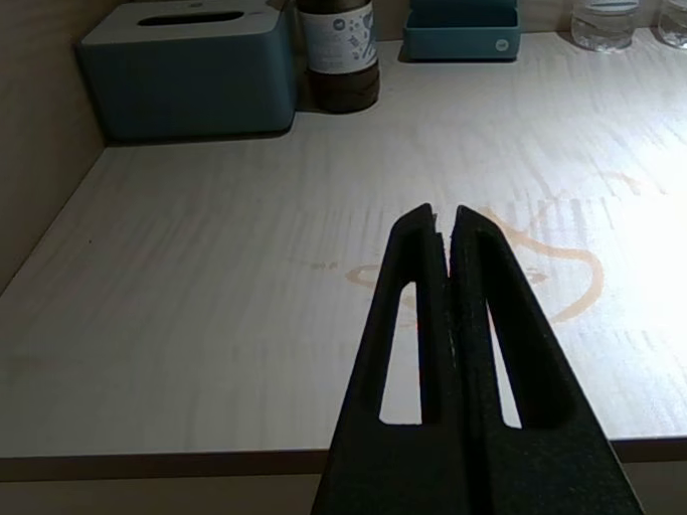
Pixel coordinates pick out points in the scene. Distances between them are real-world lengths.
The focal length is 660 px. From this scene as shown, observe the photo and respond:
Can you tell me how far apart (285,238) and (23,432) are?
193 millimetres

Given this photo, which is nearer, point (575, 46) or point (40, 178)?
point (40, 178)

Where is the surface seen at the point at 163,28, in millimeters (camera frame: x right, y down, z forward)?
(-145, -186, 540)

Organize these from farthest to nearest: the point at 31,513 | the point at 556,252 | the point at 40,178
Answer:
the point at 40,178, the point at 556,252, the point at 31,513

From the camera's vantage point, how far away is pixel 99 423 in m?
0.347

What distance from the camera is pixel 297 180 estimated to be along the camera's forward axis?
20.05 inches

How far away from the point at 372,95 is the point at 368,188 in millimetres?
138

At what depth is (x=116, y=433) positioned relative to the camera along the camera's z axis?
1.118ft

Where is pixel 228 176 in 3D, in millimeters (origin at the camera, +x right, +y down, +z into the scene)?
(-89, -64, 525)

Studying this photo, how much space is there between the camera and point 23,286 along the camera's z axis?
446mm

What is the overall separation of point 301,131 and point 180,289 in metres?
0.207

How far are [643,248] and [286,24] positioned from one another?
0.341 m

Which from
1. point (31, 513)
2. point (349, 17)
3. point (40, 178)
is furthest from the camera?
point (349, 17)

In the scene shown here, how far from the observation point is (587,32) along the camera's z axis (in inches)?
25.60

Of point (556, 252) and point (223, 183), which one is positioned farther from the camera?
point (223, 183)

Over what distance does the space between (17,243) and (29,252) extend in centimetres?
1.4

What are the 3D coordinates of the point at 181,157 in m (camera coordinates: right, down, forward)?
(-0.133, -0.083, 0.556)

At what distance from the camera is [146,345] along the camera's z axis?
15.29 inches

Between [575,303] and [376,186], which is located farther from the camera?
[376,186]

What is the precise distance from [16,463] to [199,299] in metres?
0.132

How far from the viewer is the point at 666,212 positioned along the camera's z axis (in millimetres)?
432

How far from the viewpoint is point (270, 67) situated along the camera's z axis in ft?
1.735

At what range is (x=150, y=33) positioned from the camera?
530 mm
